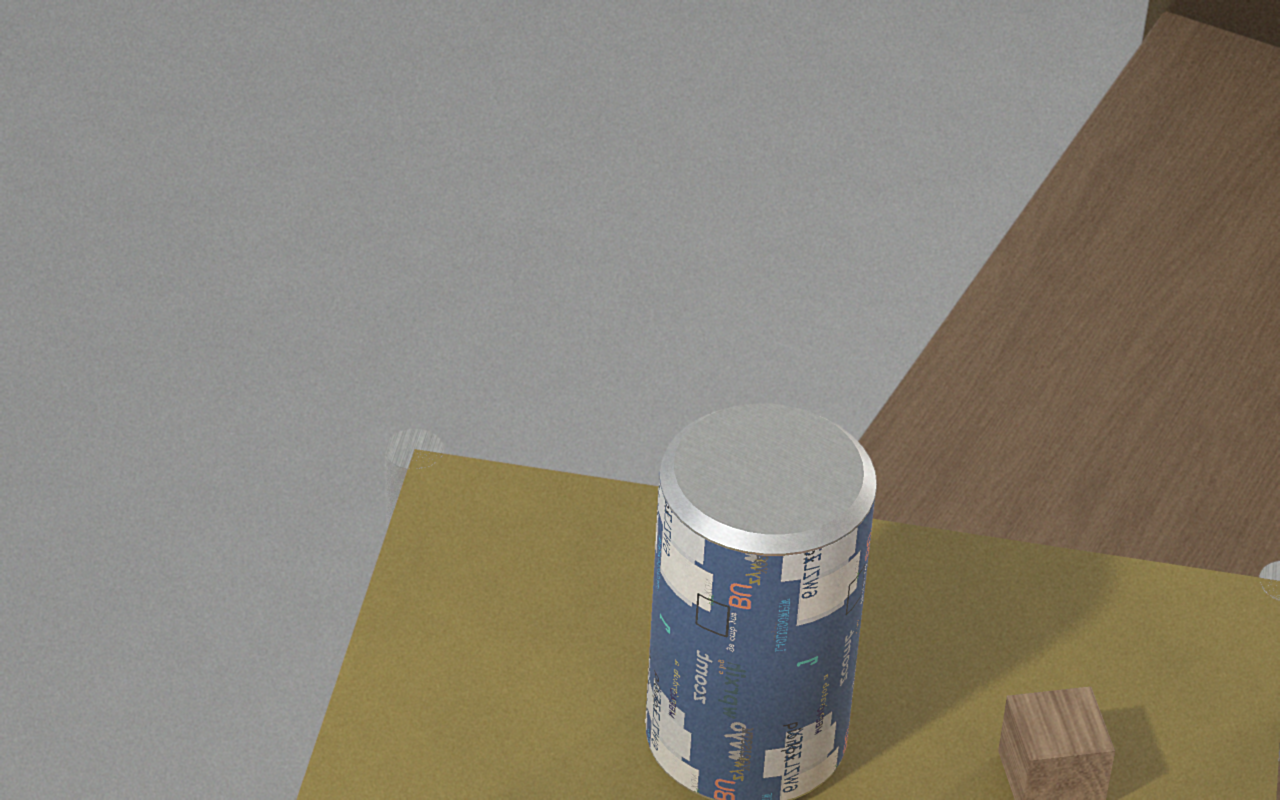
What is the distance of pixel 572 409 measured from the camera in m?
3.20

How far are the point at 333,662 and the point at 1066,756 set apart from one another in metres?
1.89

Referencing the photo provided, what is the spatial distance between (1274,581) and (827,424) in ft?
0.70

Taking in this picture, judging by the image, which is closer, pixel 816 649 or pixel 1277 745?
pixel 816 649

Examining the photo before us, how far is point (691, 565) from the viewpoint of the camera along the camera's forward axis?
1061 millimetres

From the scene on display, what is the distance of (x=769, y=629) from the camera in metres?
1.07

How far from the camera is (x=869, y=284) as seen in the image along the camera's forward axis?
10.982ft

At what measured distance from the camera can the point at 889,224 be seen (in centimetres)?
341.5

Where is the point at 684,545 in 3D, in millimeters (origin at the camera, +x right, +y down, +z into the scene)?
(13, 44, 1059)

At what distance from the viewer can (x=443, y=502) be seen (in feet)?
4.02

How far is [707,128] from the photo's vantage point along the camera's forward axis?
3516 millimetres

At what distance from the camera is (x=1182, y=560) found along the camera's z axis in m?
1.76

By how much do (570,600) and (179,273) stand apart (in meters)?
2.18

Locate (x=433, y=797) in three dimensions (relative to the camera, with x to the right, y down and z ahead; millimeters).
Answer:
(-66, 127, 1125)

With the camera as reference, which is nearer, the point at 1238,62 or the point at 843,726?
the point at 843,726

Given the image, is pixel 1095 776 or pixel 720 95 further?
pixel 720 95

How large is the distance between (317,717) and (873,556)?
1746mm
